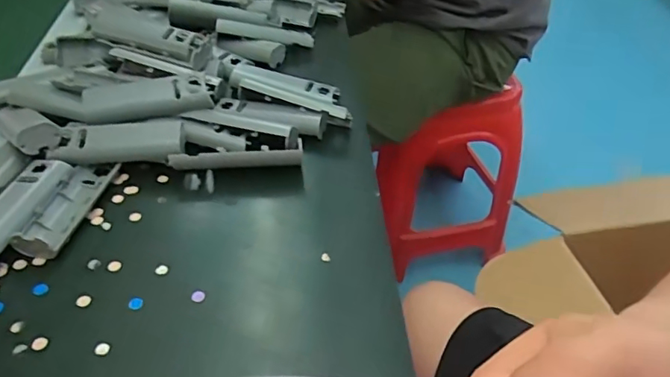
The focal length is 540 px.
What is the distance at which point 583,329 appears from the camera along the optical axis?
0.629ft

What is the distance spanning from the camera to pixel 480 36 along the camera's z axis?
0.952 meters

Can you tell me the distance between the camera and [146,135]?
16.92 inches

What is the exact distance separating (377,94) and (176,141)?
0.666 m

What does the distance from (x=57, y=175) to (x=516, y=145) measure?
1.033 m

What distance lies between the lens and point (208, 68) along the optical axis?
54.5cm

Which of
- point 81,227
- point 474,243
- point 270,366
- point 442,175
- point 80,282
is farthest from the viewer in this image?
point 442,175

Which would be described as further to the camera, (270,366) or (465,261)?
(465,261)

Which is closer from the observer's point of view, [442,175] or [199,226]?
[199,226]

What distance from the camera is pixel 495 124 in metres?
1.175

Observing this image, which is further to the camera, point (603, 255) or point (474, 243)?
point (474, 243)

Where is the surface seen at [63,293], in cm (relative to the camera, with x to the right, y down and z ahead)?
(-17.6, 6.8, 34.8)

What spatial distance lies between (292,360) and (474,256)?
1.151 m

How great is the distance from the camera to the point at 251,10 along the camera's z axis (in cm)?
61.9

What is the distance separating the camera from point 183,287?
35.6cm

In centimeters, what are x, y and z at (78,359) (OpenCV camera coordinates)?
(-15.0, 10.0, 31.4)

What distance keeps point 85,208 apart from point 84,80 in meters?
0.153

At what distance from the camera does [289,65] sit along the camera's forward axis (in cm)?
59.0

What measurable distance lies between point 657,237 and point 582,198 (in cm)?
16.6

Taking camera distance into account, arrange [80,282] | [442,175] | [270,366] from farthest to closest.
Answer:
[442,175]
[80,282]
[270,366]

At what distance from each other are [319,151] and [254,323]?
0.641 ft

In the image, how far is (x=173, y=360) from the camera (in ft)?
1.040

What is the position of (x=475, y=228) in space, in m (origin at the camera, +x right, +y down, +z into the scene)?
(0.344, 0.098, 1.312)
